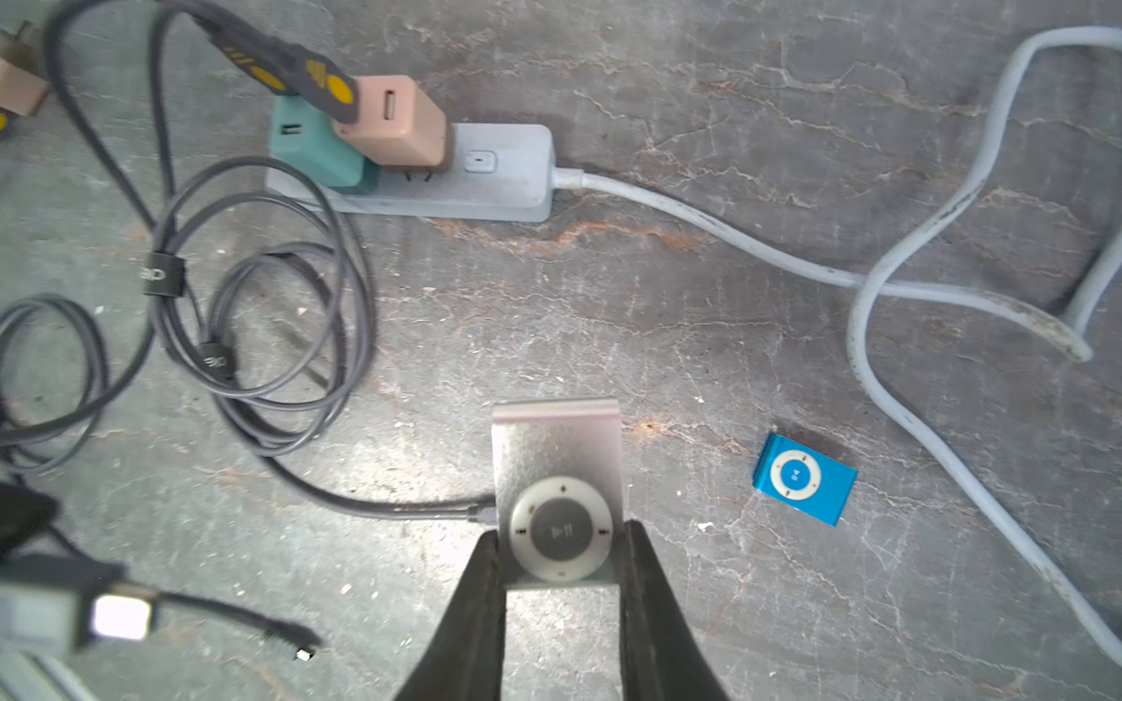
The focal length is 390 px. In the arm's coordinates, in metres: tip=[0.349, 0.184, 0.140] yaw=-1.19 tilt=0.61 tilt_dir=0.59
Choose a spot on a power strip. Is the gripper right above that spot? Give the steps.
Power strip: pixel (497, 179)
Spot straight below the gripper: (555, 563)
Gap right in the picture ≈ -0.047 m
Gap up in the picture ≈ 0.146 m
Picture right, in the arm's axes = (cos(yaw), sin(yaw)) = (cos(-1.19), sin(-1.19)) = (0.372, -0.928)
Picture up, in the arm's axes = (-sin(yaw), cos(yaw)) = (0.928, 0.372)
Move = gap right × picture right + gap up × picture up = -0.047 × (0.372, -0.928) + 0.146 × (0.928, 0.372) = (0.118, 0.098) m
Target = tip + move = (0.349, 0.184) + (0.118, 0.098) = (0.467, 0.282) m
Length of the move = √(0.118² + 0.098²) = 0.153 m
Lined up (within 0.02 m)? 0.153 ≥ 0.02, so no
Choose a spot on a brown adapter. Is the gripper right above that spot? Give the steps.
Brown adapter: pixel (399, 132)
Spot straight below the gripper: (555, 563)
Gap right in the picture ≈ -0.082 m
Gap up in the picture ≈ 0.148 m
Picture right, in the arm's axes = (cos(yaw), sin(yaw)) = (cos(-1.19), sin(-1.19)) = (0.372, -0.928)
Picture up, in the arm's axes = (-sin(yaw), cos(yaw)) = (0.928, 0.372)
Move = gap right × picture right + gap up × picture up = -0.082 × (0.372, -0.928) + 0.148 × (0.928, 0.372) = (0.107, 0.131) m
Target = tip + move = (0.349, 0.184) + (0.107, 0.131) = (0.456, 0.315) m
Length of the move = √(0.107² + 0.131²) = 0.169 m
Lined up (within 0.02 m)? 0.169 ≥ 0.02, so no
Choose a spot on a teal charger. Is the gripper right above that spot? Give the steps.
Teal charger: pixel (305, 144)
Spot straight below the gripper: (555, 563)
Gap right in the picture ≈ -0.129 m
Gap up in the picture ≈ 0.146 m
Picture right, in the arm's axes = (cos(yaw), sin(yaw)) = (cos(-1.19), sin(-1.19)) = (0.372, -0.928)
Picture up, in the arm's axes = (-sin(yaw), cos(yaw)) = (0.928, 0.372)
Move = gap right × picture right + gap up × picture up = -0.129 × (0.372, -0.928) + 0.146 × (0.928, 0.372) = (0.087, 0.174) m
Target = tip + move = (0.349, 0.184) + (0.087, 0.174) = (0.436, 0.358) m
Length of the move = √(0.087² + 0.174²) = 0.195 m
Lined up (within 0.02 m)? 0.195 ≥ 0.02, so no
